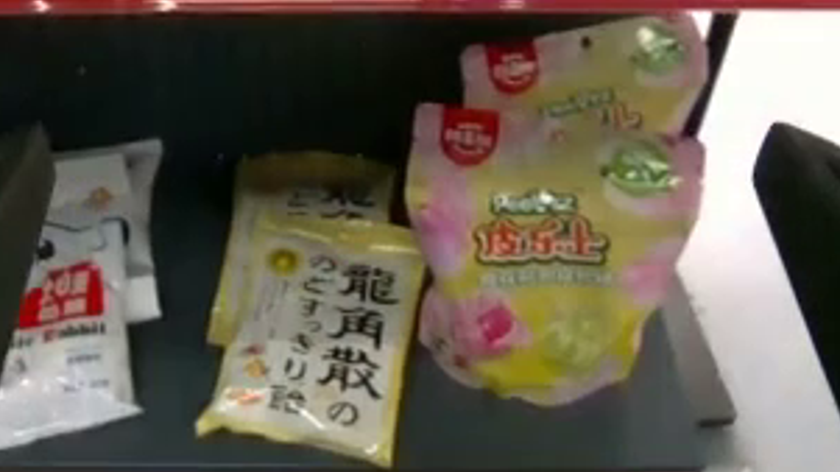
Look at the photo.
width of the white printed bag (cm) ... 11.8
the green-pink pouch depth (cm) ... 56.7
